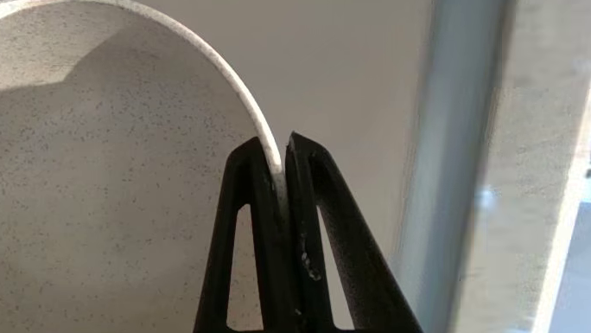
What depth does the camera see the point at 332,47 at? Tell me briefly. Depth: 302 mm.
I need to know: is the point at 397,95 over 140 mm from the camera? yes
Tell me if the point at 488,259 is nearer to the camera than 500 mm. yes
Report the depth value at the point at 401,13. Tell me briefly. Around 290 mm.
